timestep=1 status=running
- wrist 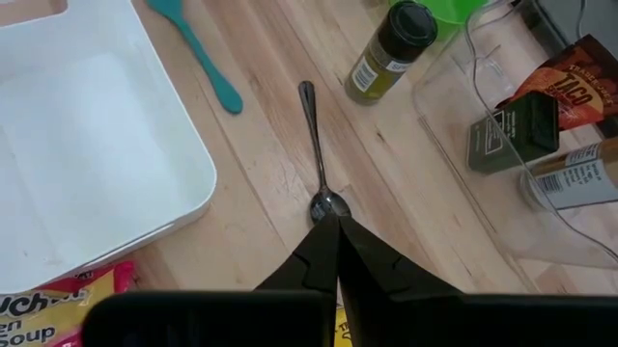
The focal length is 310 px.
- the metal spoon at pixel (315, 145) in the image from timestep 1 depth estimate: 31.8cm
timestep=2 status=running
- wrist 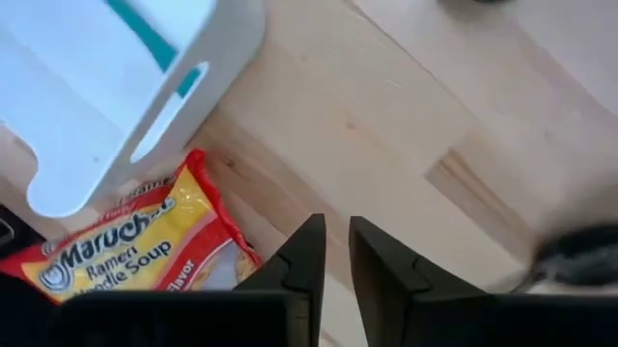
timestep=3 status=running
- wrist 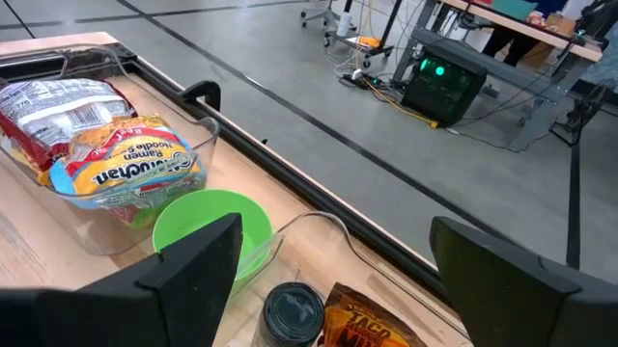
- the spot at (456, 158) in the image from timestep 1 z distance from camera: 35.5cm
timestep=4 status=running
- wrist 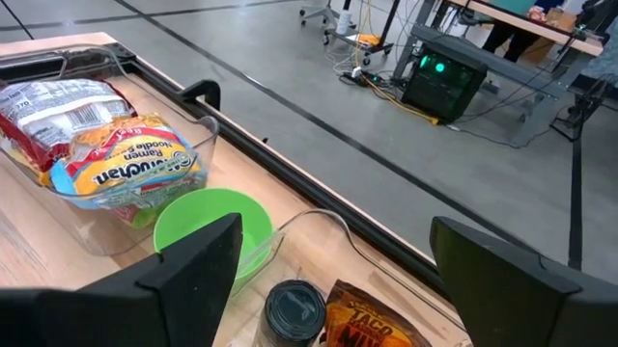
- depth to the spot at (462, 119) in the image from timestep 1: 37.1cm
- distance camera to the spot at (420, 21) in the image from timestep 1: 25.4cm
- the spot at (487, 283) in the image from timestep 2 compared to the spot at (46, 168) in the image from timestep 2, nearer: the spot at (46, 168) in the image from timestep 2
